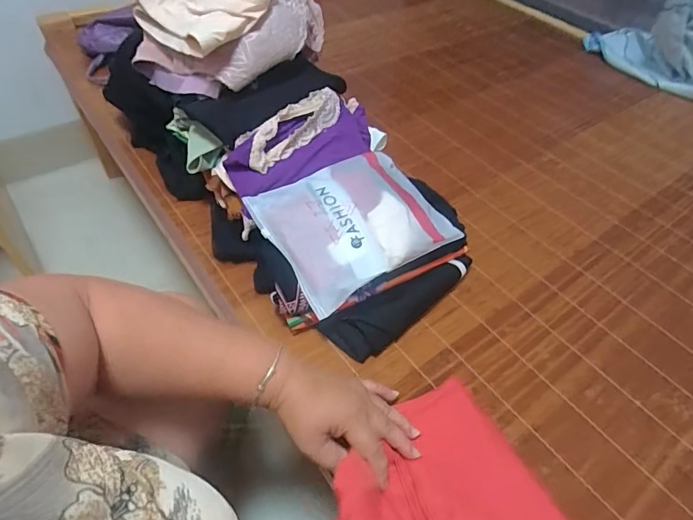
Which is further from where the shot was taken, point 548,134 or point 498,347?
point 548,134

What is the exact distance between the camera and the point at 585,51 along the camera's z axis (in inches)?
48.24

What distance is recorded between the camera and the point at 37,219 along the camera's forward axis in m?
1.45

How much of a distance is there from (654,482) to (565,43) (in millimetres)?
1219

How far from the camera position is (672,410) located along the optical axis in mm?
512

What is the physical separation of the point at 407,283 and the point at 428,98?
0.57m

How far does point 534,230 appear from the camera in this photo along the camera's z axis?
2.318 ft

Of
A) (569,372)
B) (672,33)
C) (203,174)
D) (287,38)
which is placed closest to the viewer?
(569,372)

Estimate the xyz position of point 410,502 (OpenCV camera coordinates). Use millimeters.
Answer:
(58, 221, 399)

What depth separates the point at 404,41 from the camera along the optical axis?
1221 millimetres

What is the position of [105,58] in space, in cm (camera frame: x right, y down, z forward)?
(-52.1, -43.5, 94.9)

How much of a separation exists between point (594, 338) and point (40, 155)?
1535 millimetres

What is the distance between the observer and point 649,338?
58.0 cm

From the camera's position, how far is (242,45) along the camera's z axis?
57.3 centimetres

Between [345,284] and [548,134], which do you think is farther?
[548,134]

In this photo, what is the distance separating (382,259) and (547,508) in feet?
0.96

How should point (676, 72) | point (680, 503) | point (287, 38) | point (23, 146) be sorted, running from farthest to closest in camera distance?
point (23, 146) > point (676, 72) > point (287, 38) > point (680, 503)

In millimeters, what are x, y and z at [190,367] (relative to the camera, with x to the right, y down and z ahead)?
(-137, 95, 386)

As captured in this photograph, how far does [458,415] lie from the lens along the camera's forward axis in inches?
18.11

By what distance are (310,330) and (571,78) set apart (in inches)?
39.93

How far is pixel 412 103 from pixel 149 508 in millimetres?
894

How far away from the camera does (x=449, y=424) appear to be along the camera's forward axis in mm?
454

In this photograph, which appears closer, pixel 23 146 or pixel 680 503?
pixel 680 503
